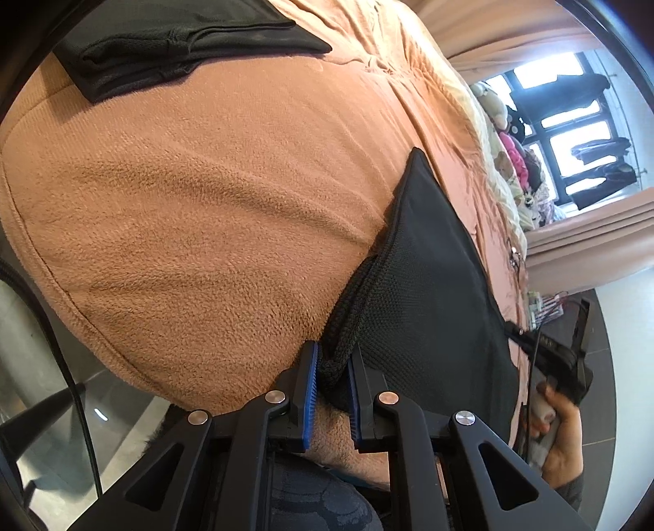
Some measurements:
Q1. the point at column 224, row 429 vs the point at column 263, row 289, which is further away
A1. the point at column 263, row 289

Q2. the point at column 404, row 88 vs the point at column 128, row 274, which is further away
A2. the point at column 404, row 88

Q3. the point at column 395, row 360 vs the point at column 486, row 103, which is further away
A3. the point at column 486, row 103

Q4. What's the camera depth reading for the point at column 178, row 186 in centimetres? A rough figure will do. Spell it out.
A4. nine centimetres

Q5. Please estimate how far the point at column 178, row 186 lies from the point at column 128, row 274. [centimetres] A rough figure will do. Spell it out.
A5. four centimetres

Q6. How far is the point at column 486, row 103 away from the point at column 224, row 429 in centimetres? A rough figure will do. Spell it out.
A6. one hundred seventy-five centimetres

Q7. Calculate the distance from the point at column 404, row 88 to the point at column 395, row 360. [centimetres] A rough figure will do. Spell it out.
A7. sixty-two centimetres

